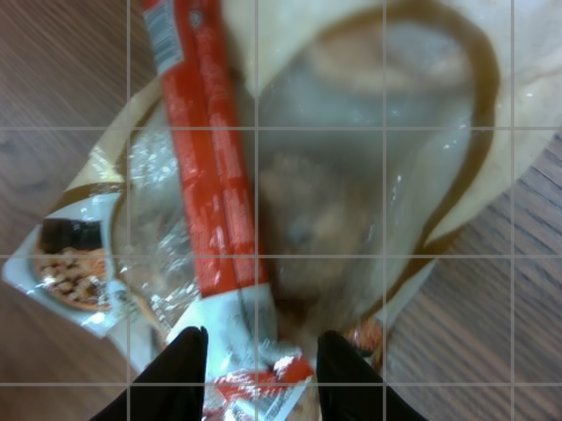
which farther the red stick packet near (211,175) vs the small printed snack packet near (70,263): the small printed snack packet
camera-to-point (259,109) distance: 12.9 centimetres
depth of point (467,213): 12.3 centimetres
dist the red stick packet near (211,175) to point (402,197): 6.1 centimetres
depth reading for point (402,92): 11.1 centimetres
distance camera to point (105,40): 18.1 centimetres
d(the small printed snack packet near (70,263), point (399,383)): 13.3 centimetres
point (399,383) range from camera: 13.4 centimetres
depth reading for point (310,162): 12.6 centimetres
